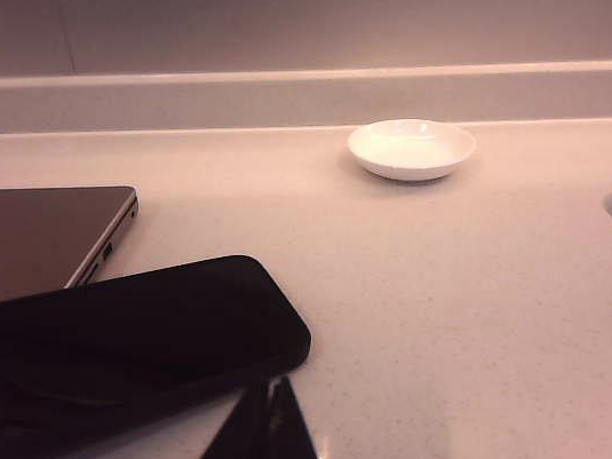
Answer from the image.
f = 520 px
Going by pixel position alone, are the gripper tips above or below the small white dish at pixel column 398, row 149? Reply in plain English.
In the shot, the gripper tips are below the small white dish at pixel column 398, row 149.
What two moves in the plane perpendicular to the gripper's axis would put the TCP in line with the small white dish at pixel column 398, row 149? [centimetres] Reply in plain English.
The sideways and vertical offset from the gripper's axis to the small white dish at pixel column 398, row 149 is 6.7 cm to the right and 11.5 cm down.
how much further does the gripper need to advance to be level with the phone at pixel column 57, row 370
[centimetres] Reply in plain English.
Counting only the direction the gripper points, the phone at pixel column 57, row 370 is ahead of the jaw tips by 8.5 cm.
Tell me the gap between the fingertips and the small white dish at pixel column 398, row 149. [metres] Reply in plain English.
From the end effector fingertips to the small white dish at pixel column 398, row 149 it is 0.361 m.
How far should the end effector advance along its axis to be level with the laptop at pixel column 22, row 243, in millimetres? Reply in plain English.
In the gripper's forward direction, the gap from the tips to the laptop at pixel column 22, row 243 measures 176 mm.
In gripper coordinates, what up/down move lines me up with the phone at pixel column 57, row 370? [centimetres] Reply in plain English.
The up/down offset of the phone at pixel column 57, row 370 from the tool axis, in the gripper frame, is 9.6 cm down.
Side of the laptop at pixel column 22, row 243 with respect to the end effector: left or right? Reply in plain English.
Aligning the TCP with the laptop at pixel column 22, row 243 requires a shift to the left.
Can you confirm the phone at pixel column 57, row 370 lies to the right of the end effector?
no
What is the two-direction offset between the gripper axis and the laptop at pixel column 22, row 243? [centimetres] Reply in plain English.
To center the laptop at pixel column 22, row 243 on the tool axis, the gripper moves 16.7 cm to the left and 9.8 cm down.
